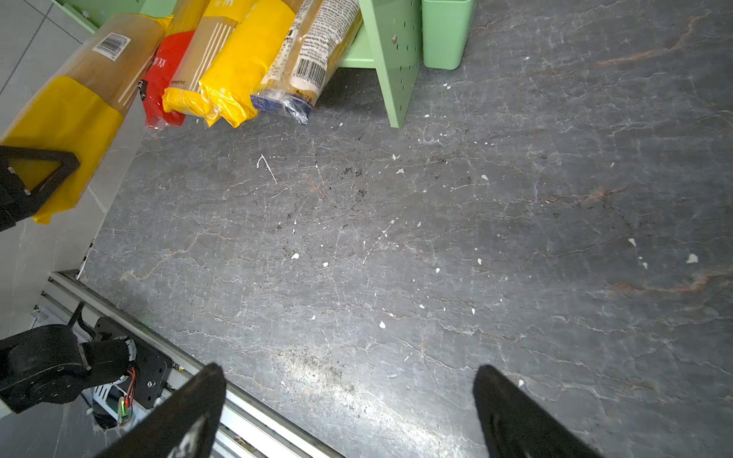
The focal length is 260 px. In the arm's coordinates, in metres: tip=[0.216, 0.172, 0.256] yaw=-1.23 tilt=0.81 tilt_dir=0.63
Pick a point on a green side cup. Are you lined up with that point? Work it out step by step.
Green side cup: pixel (444, 58)
Going straight down, the gripper lands at: (410, 334)
Offset right in the picture ≈ 0.070 m
Offset up in the picture ≈ 0.351 m
Picture right, in the arm's axes = (cos(yaw), sin(yaw)) = (cos(-1.23), sin(-1.23)) = (0.334, -0.942)
Picture up, in the arm's axes = (-sin(yaw), cos(yaw)) = (0.942, 0.334)
Move = offset right * picture right + offset up * picture up = 0.070 * (0.334, -0.942) + 0.351 * (0.942, 0.334) = (0.354, 0.051) m
New position = tip + move = (0.216, 0.172) + (0.354, 0.051) = (0.570, 0.223) m
Length of the move = sqrt(0.354^2 + 0.051^2) = 0.358 m
Lined up (within 0.02 m)? 0.358 >= 0.02, so no
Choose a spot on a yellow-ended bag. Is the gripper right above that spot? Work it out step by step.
Yellow-ended bag: pixel (230, 80)
Going straight down, the gripper lands at: (410, 334)
Offset right in the picture ≈ -0.169 m
Offset up in the picture ≈ 0.252 m
Picture right, in the arm's axes = (cos(yaw), sin(yaw)) = (cos(-1.23), sin(-1.23)) = (0.334, -0.942)
Picture up, in the arm's axes = (-sin(yaw), cos(yaw)) = (0.942, 0.334)
Move = offset right * picture right + offset up * picture up = -0.169 * (0.334, -0.942) + 0.252 * (0.942, 0.334) = (0.181, 0.243) m
New position = tip + move = (0.216, 0.172) + (0.181, 0.243) = (0.397, 0.415) m
Length of the move = sqrt(0.181^2 + 0.243^2) = 0.303 m
Lined up (within 0.02 m)? 0.303 >= 0.02, so no
